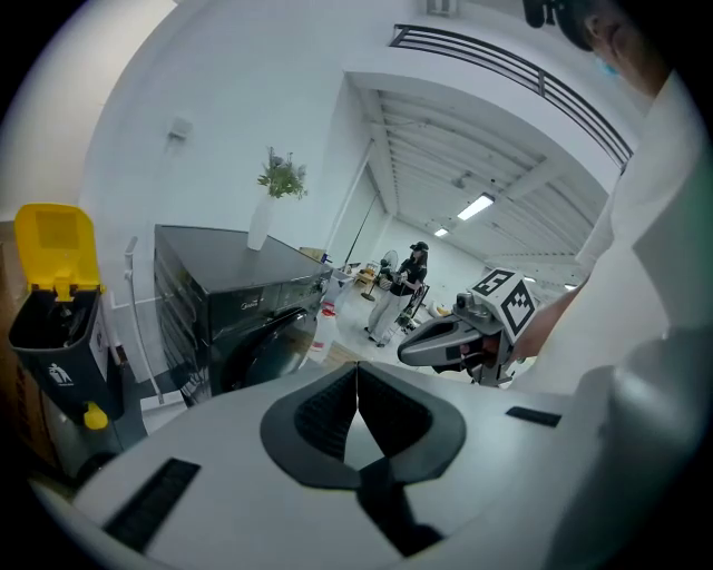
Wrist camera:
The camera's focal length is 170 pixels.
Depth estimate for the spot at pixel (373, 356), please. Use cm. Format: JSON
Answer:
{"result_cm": 211.3}
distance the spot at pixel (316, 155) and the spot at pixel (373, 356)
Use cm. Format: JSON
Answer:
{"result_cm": 236.4}
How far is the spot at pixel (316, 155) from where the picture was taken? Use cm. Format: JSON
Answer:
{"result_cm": 127.5}
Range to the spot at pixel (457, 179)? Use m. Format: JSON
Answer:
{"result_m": 1.753}
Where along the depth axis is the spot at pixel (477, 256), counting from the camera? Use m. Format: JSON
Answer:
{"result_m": 4.712}
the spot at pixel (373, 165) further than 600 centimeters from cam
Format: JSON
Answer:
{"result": false}
